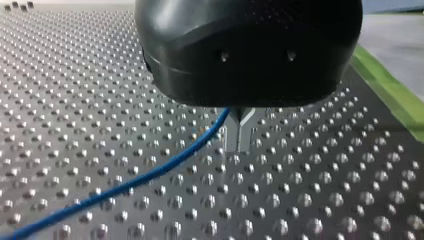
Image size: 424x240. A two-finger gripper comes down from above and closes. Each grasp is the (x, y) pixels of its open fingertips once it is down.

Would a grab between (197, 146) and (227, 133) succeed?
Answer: Yes

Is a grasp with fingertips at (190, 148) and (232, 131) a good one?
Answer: Yes

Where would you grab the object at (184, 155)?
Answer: [[127, 179], [225, 136]]

